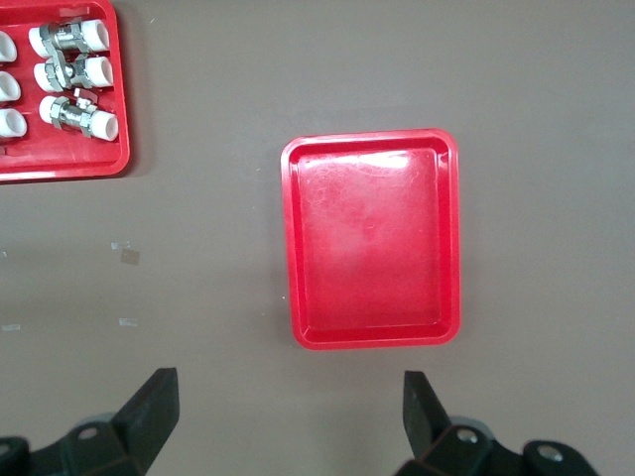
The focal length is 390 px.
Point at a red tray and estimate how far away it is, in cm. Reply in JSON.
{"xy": [371, 198], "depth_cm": 60.6}
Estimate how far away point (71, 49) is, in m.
0.556
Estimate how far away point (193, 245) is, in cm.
62.7
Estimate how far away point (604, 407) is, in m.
0.635
